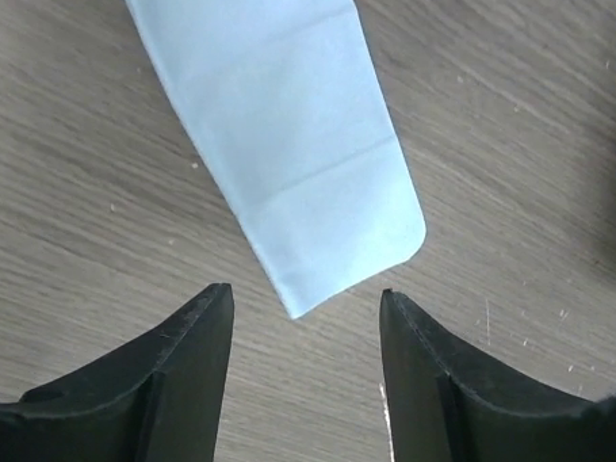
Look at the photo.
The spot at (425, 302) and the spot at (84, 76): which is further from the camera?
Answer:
The spot at (425, 302).
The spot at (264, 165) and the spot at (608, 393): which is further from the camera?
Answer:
The spot at (608, 393).
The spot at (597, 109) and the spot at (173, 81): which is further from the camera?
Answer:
The spot at (597, 109).
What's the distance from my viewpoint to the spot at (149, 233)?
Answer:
8 inches.
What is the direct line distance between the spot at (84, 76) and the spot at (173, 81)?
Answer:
1 inch.
